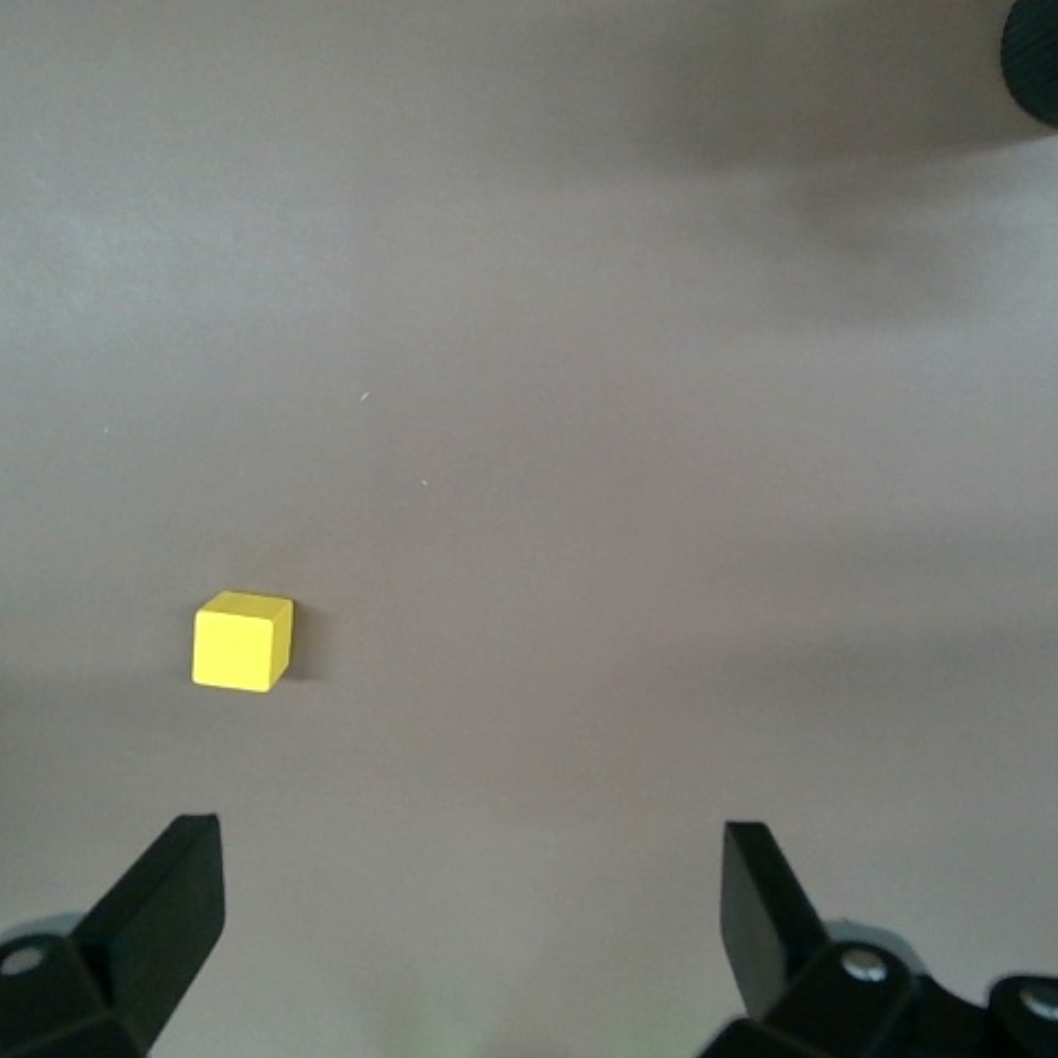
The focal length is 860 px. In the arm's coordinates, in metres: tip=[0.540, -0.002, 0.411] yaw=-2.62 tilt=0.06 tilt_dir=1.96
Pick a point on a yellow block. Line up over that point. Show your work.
Yellow block: pixel (239, 629)
Spot straight below the gripper: (518, 516)
Error right in the image ≈ -0.176 m
Error up in the image ≈ -0.061 m
Image right, in the arm's axes = (cos(yaw), sin(yaw)) = (cos(-2.62), sin(-2.62)) = (-0.867, -0.498)
Image up, in the arm's axes = (-sin(yaw), cos(yaw)) = (0.498, -0.867)
Move = error right × image right + error up × image up = -0.176 × (-0.867, -0.498) + (-0.061) × (0.498, -0.867) = (0.122, 0.141) m
New position = tip + move = (0.540, -0.002) + (0.122, 0.141) = (0.662, 0.139) m
Length of the move = √(0.122² + 0.141²) = 0.186 m
Lined up already (within 0.02 m)? 0.186 ≥ 0.02, so no
